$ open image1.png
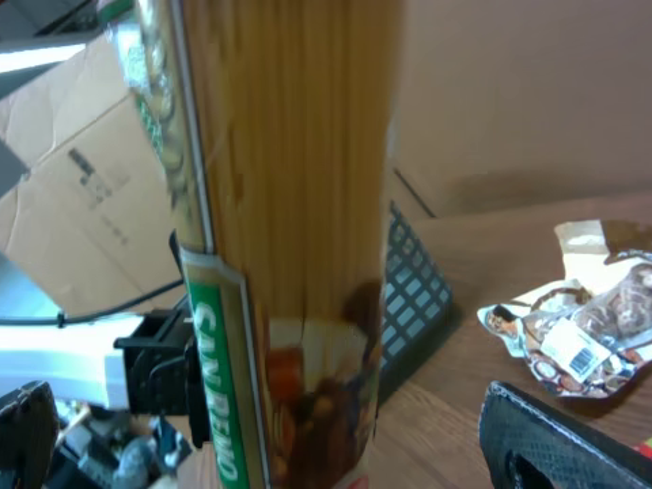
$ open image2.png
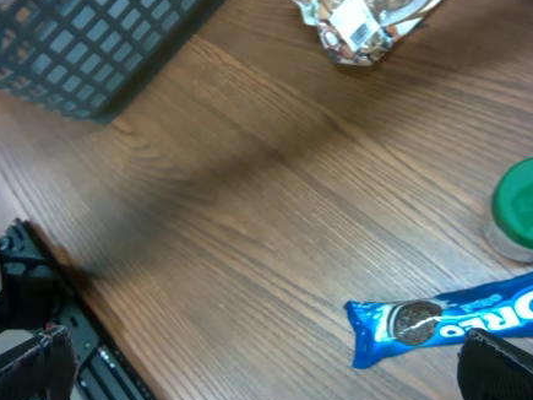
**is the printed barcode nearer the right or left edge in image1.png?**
Right

